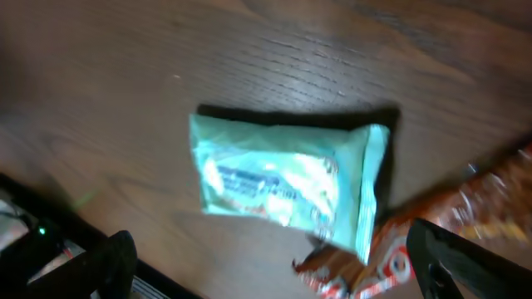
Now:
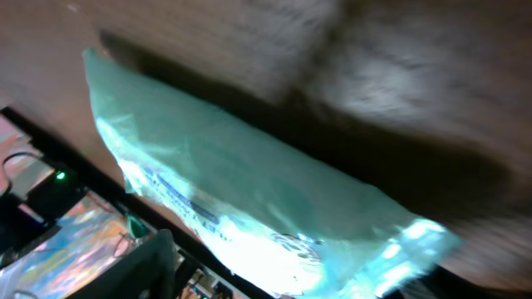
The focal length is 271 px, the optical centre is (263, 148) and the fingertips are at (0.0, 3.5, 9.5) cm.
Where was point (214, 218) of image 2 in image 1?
[276, 179]
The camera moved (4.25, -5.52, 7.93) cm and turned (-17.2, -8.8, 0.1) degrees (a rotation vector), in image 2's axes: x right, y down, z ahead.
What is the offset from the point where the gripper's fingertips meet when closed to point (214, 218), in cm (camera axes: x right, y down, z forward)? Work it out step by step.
Match in image 1: (276, 179)
Lens distortion: small
Corrected for the turn = (276, 179) rotated by (17.2, 8.8, -0.1) degrees = (319, 96)
Parallax in y = 96 - 218 = -122 px
Pixels from centre = 96 - 148 = -52 px
Depth = (focal length * move down - pixels from centre * move ahead) / parallax = (271 * (-5.52) - (-52) * 7.93) / (-122) = (-1495.92 - (-412.36)) / (-122) = -1083.56 / (-122) = 8.9 cm
Right of the camera = (x - centre x) * depth / focal length = (214 - 263) * 8.9 / 271 = -1.6 cm
Down from the camera = (y - centre y) * depth / focal length = (218 - 148) * 8.9 / 271 = 2.3 cm
From the fingertips = (right, down, depth) - fingertips = (-1.6, 2.3, 8.9) - (0.0, 3.5, 9.5) = (-1.6, -1.2, -0.6) cm
Would the fingertips close on that exact spot? maybe
